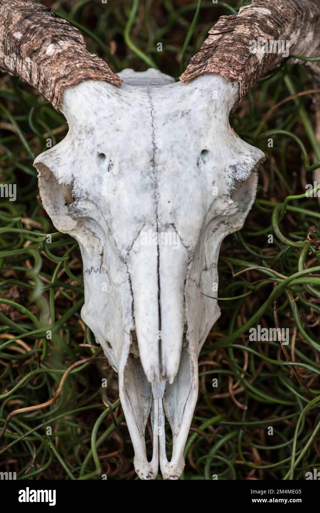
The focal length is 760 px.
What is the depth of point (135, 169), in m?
0.425
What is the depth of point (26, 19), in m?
0.472
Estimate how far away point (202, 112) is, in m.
0.441
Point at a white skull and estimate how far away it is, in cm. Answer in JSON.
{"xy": [151, 233], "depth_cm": 41.2}
